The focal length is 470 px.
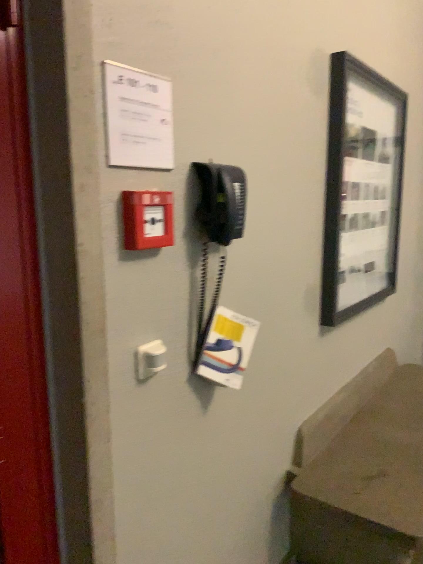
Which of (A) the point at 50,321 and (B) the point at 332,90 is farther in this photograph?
(B) the point at 332,90

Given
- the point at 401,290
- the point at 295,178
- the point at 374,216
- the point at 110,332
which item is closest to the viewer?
the point at 110,332

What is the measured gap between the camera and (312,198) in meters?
1.84

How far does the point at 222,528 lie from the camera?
4.98ft

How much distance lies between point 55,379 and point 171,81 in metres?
0.74

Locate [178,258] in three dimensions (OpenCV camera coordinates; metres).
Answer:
(-0.08, -0.05, 1.22)

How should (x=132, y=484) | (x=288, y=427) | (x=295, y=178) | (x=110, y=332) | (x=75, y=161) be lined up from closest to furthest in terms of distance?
(x=75, y=161), (x=110, y=332), (x=132, y=484), (x=295, y=178), (x=288, y=427)

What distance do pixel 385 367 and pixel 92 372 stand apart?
218cm

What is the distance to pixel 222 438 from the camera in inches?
57.8

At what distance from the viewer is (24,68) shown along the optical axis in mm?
884

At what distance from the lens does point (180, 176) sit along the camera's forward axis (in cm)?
119

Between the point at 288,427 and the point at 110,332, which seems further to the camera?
the point at 288,427

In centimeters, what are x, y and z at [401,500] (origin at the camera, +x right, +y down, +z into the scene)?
(68, 81, 170)

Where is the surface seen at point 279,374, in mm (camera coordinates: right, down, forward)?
(257, 366, 1747)

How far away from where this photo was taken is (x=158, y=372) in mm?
1190

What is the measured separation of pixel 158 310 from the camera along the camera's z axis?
1.18 metres

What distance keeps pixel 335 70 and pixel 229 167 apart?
0.91 m

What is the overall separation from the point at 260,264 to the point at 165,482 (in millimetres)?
720

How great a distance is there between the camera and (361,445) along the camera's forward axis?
2.06 m

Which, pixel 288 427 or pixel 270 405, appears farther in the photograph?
pixel 288 427

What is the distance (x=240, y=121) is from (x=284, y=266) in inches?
21.7

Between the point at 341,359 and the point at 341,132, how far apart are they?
104 centimetres

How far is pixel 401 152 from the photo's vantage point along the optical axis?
8.89 ft
